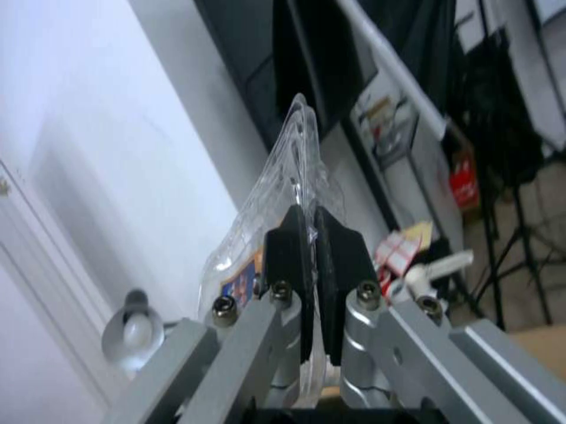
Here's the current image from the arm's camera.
The surface at column 265, row 364 and the surface at column 243, row 189: how much farther off is the second one?
(A) 123.3 centimetres
(B) 70.0 centimetres
B
Say how much deeper the surface at column 411, row 20 sits than the surface at column 388, row 370.
(A) 45.9 centimetres
(B) 81.9 centimetres
B
What distance is there between the surface at column 388, row 370 and the surface at column 366, row 69?
(A) 116.4 centimetres
(B) 196.4 centimetres
(C) 331.5 centimetres
(D) 68.9 centimetres
A
Is it the case that the surface at column 112, row 288 is closer to the camera than the surface at column 463, row 115?
(A) No
(B) Yes
B
How far does the surface at column 366, row 69 lie from the point of view of this shot?
(A) 68.0 centimetres
(B) 110.9 centimetres
B
how far apart the surface at column 463, row 115 and the surface at column 112, row 288
(A) 121.0 centimetres
(B) 233.7 centimetres
B
I'm wondering how far the surface at column 411, row 20 is from the surface at column 243, row 189.
(A) 105.1 centimetres
(B) 66.7 centimetres
B
